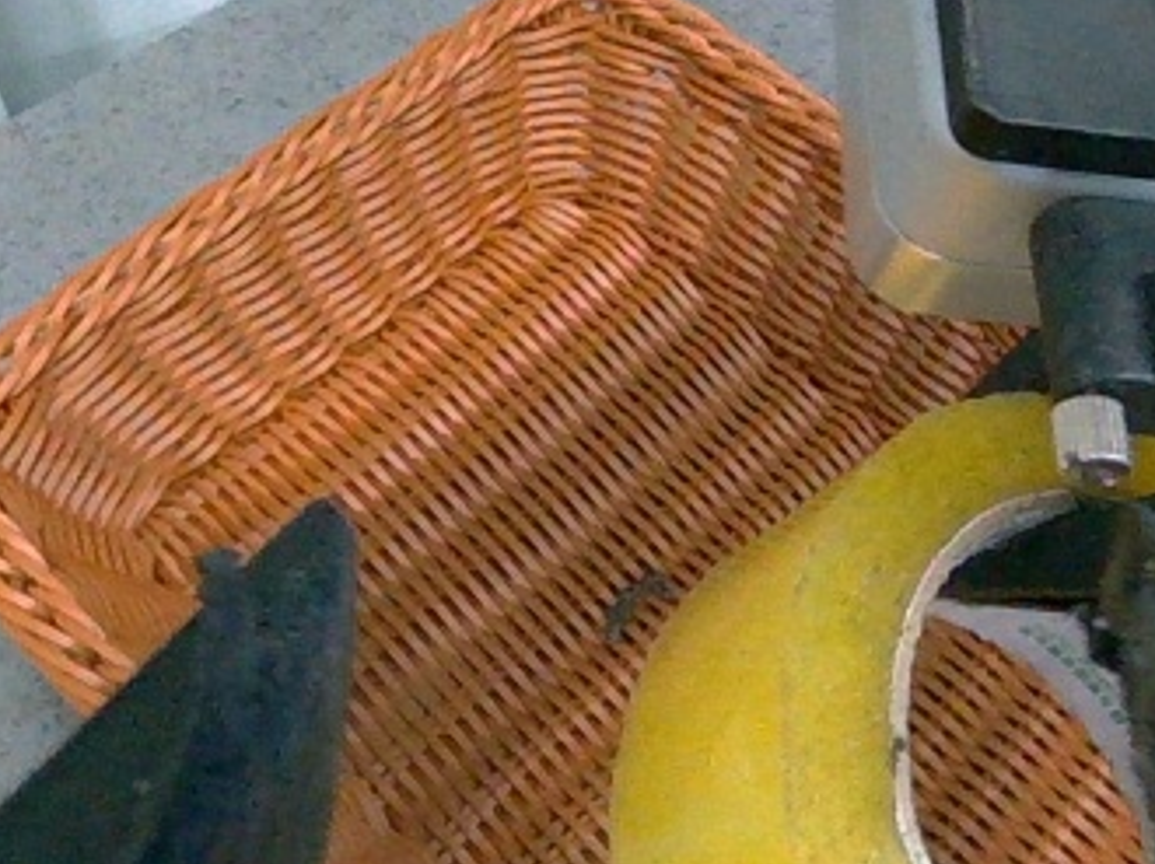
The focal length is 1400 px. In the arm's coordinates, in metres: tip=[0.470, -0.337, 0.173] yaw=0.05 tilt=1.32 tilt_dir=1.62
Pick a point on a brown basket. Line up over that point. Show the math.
Brown basket: at (530, 309)
Going straight down, the gripper lands at: (663, 858)
Error right in the image ≈ -0.018 m
Error up in the image ≈ 0.231 m
Image right, in the arm's axes = (cos(yaw), sin(yaw)) = (cos(0.05), sin(0.05)) = (0.999, 0.050)
Image up, in the arm's axes = (-sin(yaw), cos(yaw)) = (-0.050, 0.999)
Move = error right * image right + error up * image up = -0.018 * (0.999, 0.050) + 0.231 * (-0.050, 0.999) = (-0.030, 0.230) m
Goal = tip + move = (0.470, -0.337) + (-0.030, 0.230) = (0.440, -0.107) m
Length of the move = sqrt((-0.030)^2 + 0.230^2) = 0.232 m
Lined up before moving (within 0.02 m)? 0.232 >= 0.02, so no
